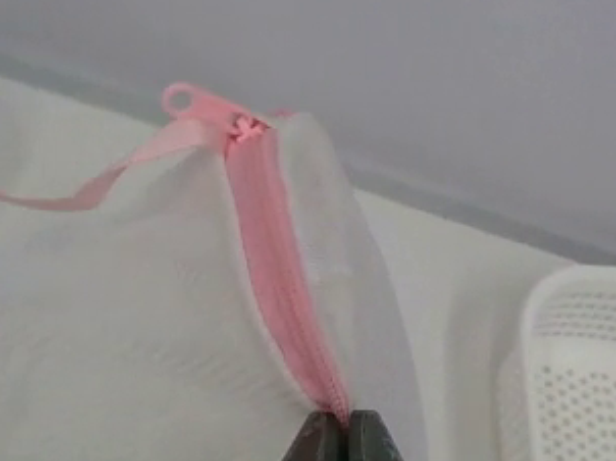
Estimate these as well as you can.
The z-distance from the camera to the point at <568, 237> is 69.5 centimetres.
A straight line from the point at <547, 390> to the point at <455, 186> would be 18.6 centimetres long.
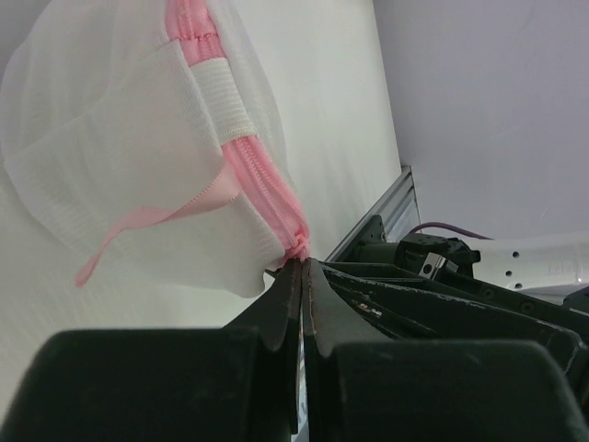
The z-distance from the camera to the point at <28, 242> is 18.4 centimetres.
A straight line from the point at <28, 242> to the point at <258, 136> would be 14.4 centimetres long.
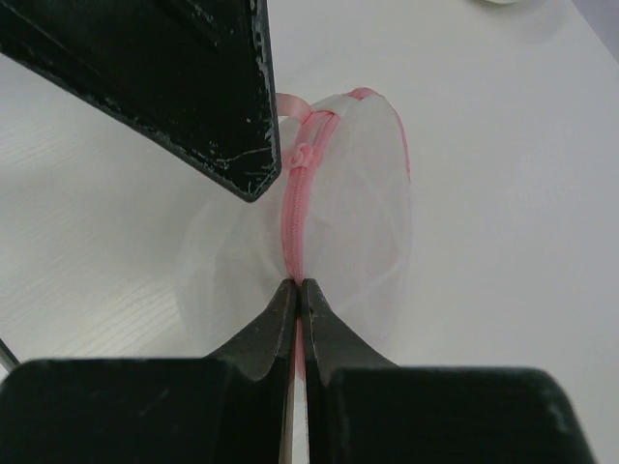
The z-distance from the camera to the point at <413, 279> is 32.7 centimetres.
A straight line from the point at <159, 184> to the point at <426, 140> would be 24.4 centimetres long.
